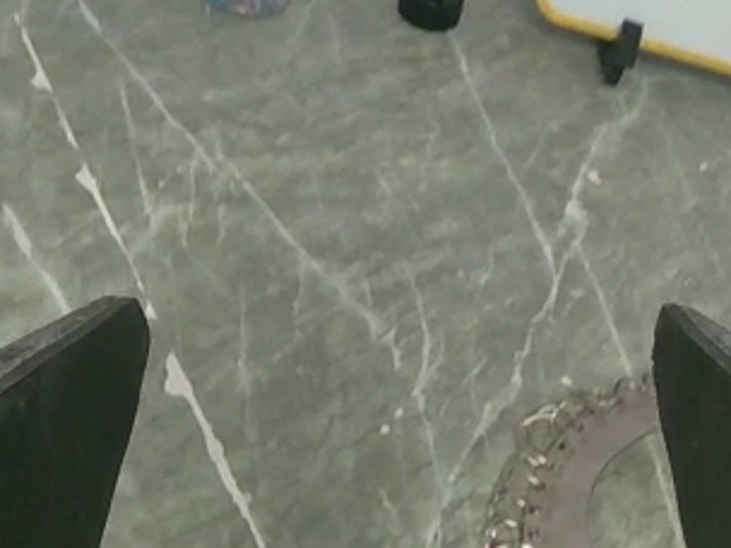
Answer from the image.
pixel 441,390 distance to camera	433 millimeters
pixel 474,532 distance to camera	395 millimeters
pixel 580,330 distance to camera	467 millimeters
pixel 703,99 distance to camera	593 millimeters
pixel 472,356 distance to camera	446 millimeters
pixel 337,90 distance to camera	538 millimeters
